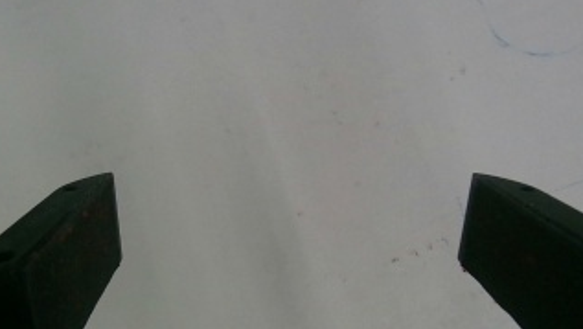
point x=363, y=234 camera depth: 21.8cm
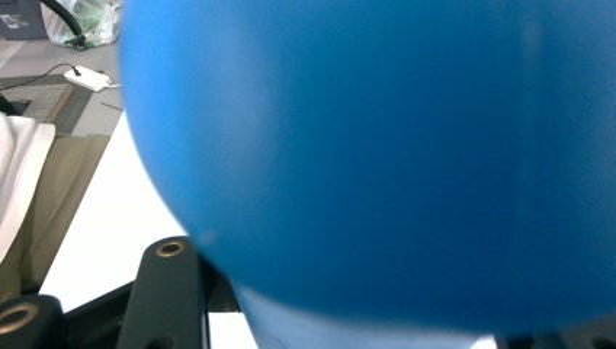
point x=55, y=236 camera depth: 33.1cm
